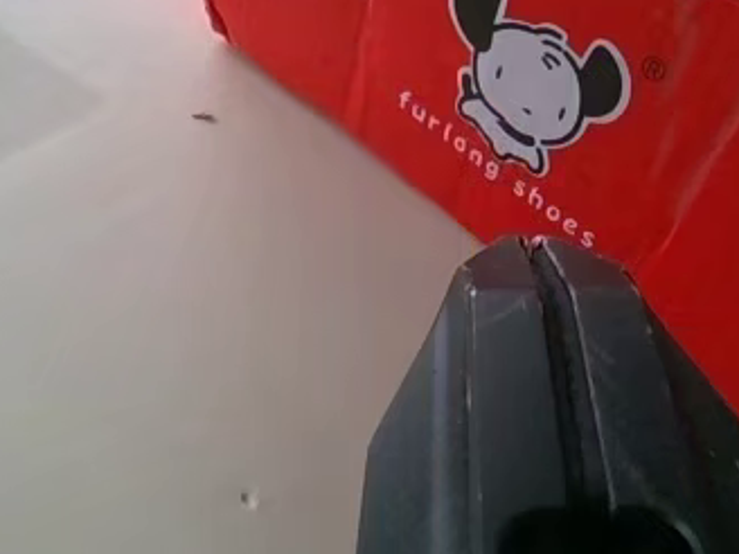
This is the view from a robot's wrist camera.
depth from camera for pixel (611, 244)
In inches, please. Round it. 7
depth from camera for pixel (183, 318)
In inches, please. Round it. 7
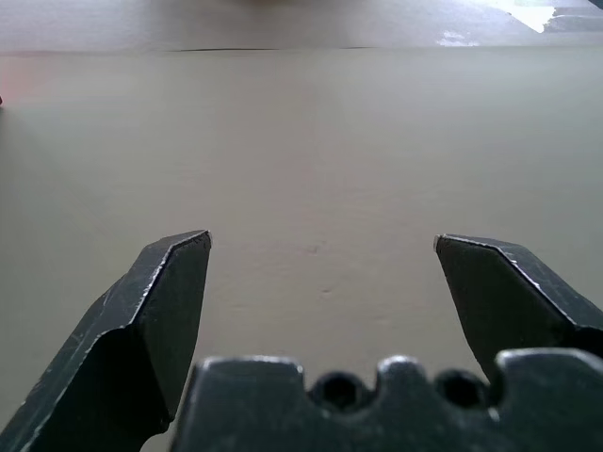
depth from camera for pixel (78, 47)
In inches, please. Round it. 10
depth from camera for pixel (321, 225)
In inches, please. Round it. 6
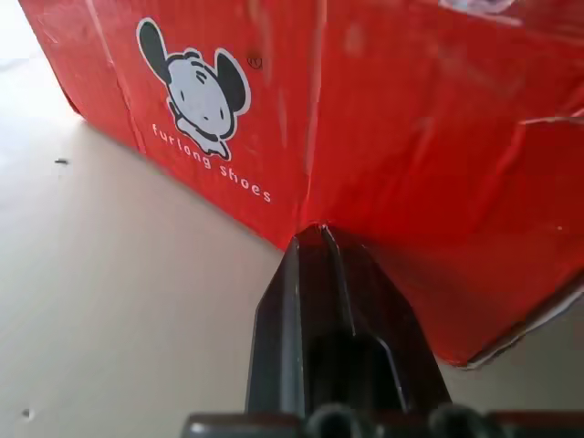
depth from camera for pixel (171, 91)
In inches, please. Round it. 4
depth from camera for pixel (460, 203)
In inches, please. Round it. 3
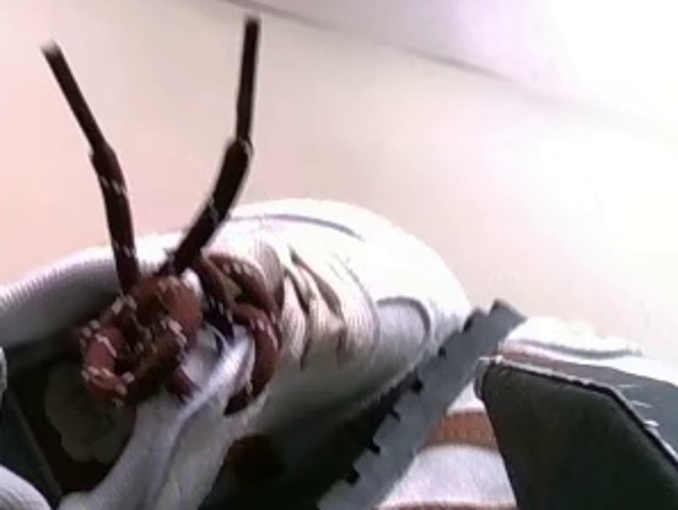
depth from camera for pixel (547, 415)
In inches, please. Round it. 4
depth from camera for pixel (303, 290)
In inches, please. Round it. 6
